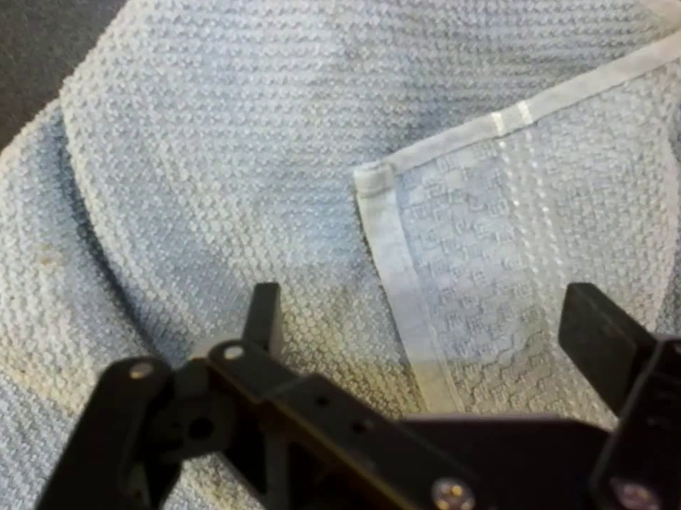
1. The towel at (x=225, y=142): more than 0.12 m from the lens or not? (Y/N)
Y
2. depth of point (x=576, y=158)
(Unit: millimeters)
194
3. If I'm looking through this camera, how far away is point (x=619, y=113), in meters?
0.197
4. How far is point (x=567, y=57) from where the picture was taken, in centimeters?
20.4
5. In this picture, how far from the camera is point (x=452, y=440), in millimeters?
91
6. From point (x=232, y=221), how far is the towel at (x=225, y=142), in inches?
1.1
